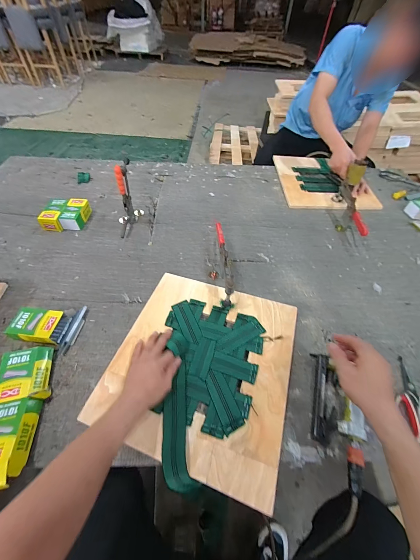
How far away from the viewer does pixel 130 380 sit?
18.25 inches

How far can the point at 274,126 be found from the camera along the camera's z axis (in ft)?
5.75

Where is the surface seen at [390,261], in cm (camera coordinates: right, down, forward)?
(62.0, -6.2, 79.8)

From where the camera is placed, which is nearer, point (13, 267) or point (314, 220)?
point (13, 267)

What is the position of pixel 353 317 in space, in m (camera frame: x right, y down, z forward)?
(0.407, 0.106, 0.659)

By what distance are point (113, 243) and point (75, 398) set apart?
0.49 m

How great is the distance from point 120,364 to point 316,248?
725 mm

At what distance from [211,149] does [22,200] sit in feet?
5.84

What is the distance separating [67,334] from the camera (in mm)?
589

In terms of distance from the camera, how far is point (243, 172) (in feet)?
3.76

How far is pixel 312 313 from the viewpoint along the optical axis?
66.7 centimetres

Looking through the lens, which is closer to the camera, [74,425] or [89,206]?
[74,425]

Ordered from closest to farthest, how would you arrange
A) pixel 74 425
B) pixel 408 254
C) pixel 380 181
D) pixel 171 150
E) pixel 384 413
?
pixel 384 413 < pixel 74 425 < pixel 408 254 < pixel 380 181 < pixel 171 150

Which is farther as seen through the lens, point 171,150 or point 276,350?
point 171,150

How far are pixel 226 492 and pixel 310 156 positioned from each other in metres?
1.39

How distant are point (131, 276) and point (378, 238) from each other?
91.8 centimetres

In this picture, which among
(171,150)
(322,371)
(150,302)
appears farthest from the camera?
(171,150)

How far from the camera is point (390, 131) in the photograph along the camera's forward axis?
1737mm

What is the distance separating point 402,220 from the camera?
0.96m

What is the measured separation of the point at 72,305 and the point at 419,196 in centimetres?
146.5

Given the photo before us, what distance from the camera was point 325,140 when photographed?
1.04 metres

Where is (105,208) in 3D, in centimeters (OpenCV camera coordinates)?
(-41.6, -28.4, 92.2)

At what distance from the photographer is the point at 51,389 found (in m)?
0.51
